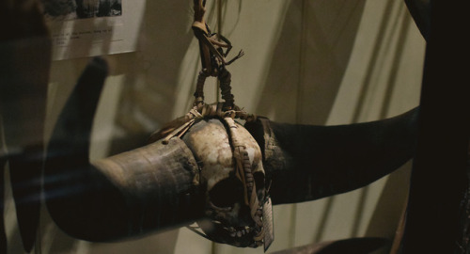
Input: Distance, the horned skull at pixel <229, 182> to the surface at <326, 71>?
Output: 0.45 m
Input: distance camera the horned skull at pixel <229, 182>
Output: 1.67 m
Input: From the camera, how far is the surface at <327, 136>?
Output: 1.85 m
